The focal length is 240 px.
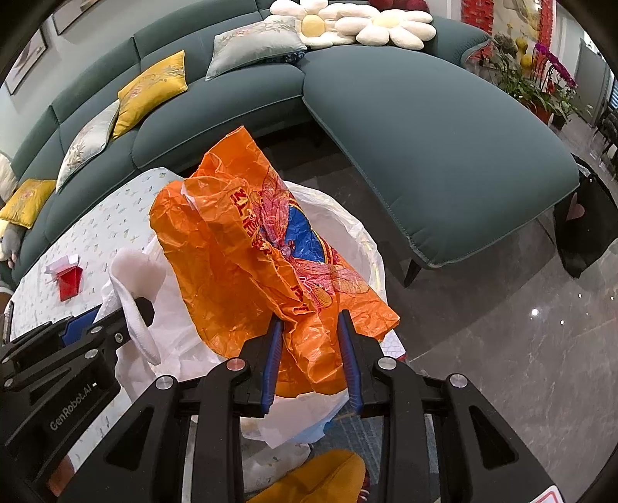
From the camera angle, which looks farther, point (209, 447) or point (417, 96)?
point (417, 96)

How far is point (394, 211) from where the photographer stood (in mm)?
411

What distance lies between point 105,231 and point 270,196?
0.423 meters

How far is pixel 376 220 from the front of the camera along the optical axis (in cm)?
78.6

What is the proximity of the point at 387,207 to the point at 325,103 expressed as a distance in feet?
1.244

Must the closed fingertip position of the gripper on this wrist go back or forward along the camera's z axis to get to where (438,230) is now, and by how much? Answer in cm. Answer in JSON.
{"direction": "forward", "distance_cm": 21.6}

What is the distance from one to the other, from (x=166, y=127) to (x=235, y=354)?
895 mm

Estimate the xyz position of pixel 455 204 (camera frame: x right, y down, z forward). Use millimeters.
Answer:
(238, -91, 336)

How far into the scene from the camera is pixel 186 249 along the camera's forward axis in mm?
95

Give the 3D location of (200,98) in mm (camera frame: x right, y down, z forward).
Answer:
(-403, -589, 662)

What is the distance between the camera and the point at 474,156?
0.352 metres

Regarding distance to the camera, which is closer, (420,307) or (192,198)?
(192,198)

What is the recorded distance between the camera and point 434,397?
0.062 m

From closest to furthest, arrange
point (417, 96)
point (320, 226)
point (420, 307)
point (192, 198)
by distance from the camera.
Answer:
1. point (192, 198)
2. point (320, 226)
3. point (417, 96)
4. point (420, 307)

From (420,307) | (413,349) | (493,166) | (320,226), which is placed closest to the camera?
(320,226)

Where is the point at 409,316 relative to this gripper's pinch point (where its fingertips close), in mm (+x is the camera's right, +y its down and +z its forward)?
(276, 122, 491)

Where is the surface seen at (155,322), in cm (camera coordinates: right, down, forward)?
(-16.6, 6.6, 21.1)

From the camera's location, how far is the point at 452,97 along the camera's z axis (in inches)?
17.29

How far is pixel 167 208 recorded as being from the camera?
91 mm

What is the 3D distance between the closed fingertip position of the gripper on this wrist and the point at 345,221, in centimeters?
12.3

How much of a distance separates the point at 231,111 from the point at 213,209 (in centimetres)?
80.7

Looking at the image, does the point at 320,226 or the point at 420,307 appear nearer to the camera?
the point at 320,226

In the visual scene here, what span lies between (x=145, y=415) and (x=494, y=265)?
2.971ft

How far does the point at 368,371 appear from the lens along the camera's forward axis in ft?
0.242

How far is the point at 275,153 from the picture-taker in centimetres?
103.3

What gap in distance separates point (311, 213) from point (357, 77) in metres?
0.567

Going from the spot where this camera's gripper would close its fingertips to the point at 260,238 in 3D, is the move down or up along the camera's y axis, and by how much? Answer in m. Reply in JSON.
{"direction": "up", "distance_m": 0.046}
